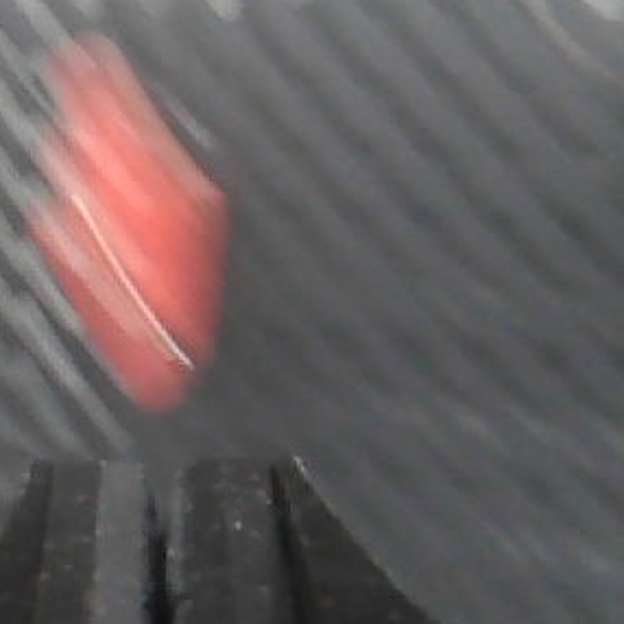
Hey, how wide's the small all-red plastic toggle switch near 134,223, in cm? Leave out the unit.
4.9
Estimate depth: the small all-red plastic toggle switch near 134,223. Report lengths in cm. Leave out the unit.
27.1
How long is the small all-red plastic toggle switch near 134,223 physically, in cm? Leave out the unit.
8.4
